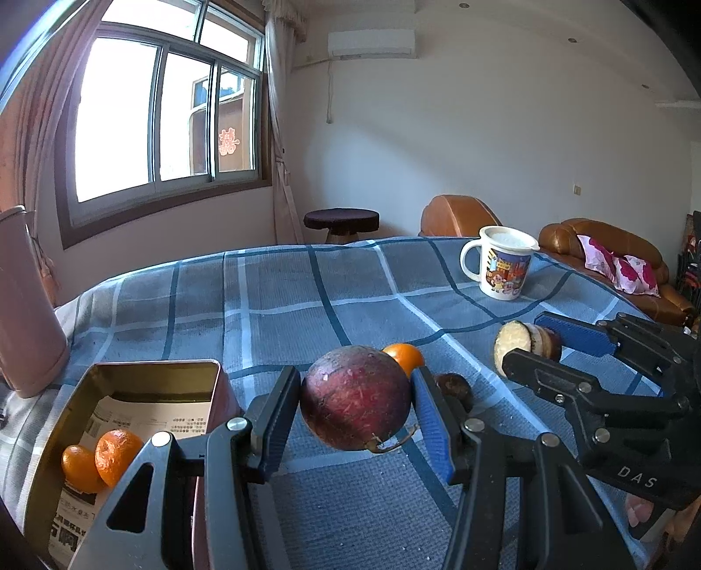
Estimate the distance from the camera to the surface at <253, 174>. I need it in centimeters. 198
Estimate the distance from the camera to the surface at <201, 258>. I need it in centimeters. 35
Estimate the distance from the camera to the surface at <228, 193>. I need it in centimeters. 163
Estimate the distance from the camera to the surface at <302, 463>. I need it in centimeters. 15
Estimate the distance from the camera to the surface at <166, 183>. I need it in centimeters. 110
